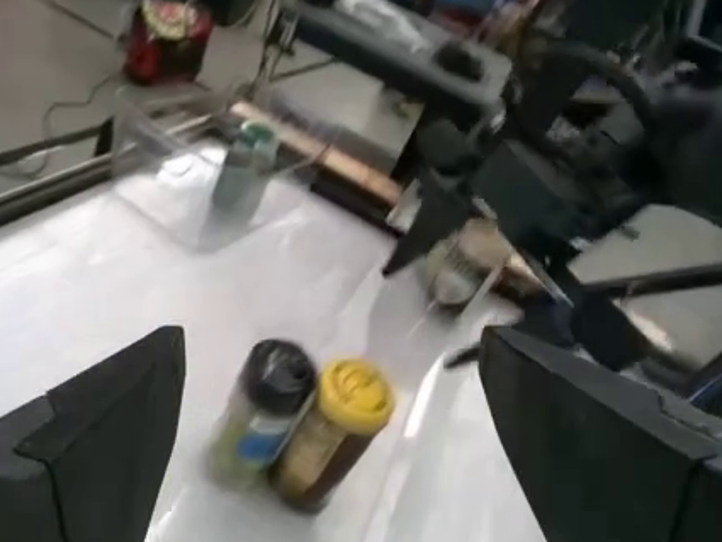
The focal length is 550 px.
How far to go forward till I'm level with the yellow-lidded jar @ (345,418)? Use a full sentence.
=> Ignoring sideways offset, the yellow-lidded jar @ (345,418) is ahead of the fingertips along the tool axis by 17.1 cm.
camera view, up or down, to get the fingers pointed at the yellow-lidded jar @ (345,418)
Use a full sentence.
=> In this camera frame, the fingers aim at the yellow-lidded jar @ (345,418) once they move down.
Which side would I find the yellow-lidded jar @ (345,418) on relative to my fingers, left or right? Use a full sentence.
=> Compared with the jaws, the yellow-lidded jar @ (345,418) is off to the right.
